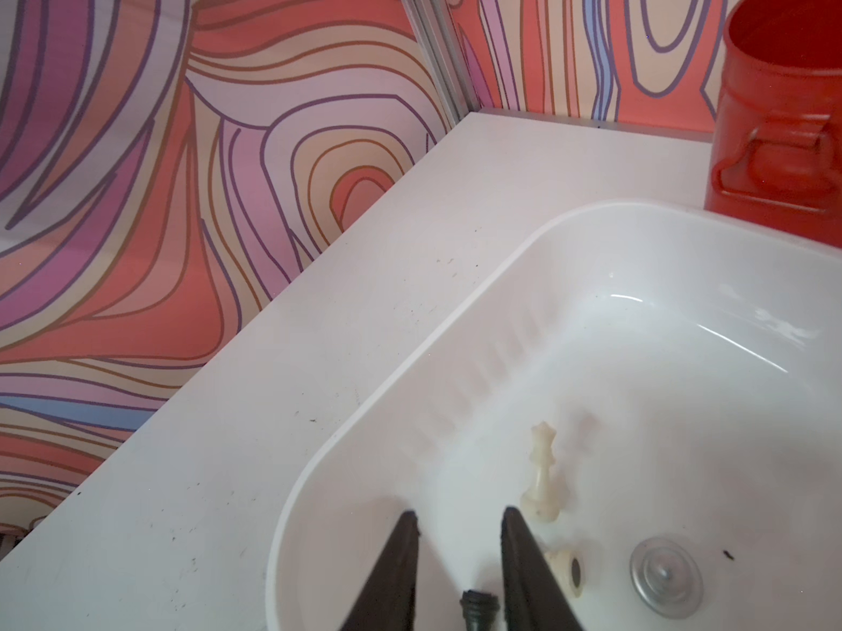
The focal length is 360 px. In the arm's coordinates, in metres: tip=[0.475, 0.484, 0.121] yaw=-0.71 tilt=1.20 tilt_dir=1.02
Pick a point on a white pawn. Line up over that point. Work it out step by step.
White pawn: at (539, 502)
Going straight down, the gripper lands at: (544, 581)
Offset right in the image ≈ 0.002 m
Offset up in the image ≈ 0.031 m
Image right, in the arm's axes = (cos(yaw), sin(yaw)) = (cos(-0.71), sin(-0.71)) = (0.758, -0.652)
Image up, in the arm's axes = (-sin(yaw), cos(yaw)) = (0.652, 0.758)
Move = offset right × image right + offset up × image up = 0.002 × (0.758, -0.652) + 0.031 × (0.652, 0.758) = (0.022, 0.022) m
Target = tip + move = (0.475, 0.484) + (0.022, 0.022) = (0.497, 0.506) m
Distance to move = √(0.022² + 0.022²) = 0.031 m
Already lined up (within 0.02 m)? 0.031 ≥ 0.02, so no
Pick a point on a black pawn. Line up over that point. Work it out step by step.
Black pawn: at (481, 606)
Going straight down, the gripper lands at: (544, 581)
Offset right in the image ≈ -0.028 m
Offset up in the image ≈ -0.008 m
Image right, in the arm's axes = (cos(yaw), sin(yaw)) = (cos(-0.71), sin(-0.71)) = (0.758, -0.652)
Image up, in the arm's axes = (-sin(yaw), cos(yaw)) = (0.652, 0.758)
Move = offset right × image right + offset up × image up = -0.028 × (0.758, -0.652) + (-0.008) × (0.652, 0.758) = (-0.026, 0.012) m
Target = tip + move = (0.475, 0.484) + (-0.026, 0.012) = (0.449, 0.496) m
Distance to move = √((-0.026)² + 0.012²) = 0.029 m
Already lined up (within 0.02 m)? 0.029 ≥ 0.02, so no
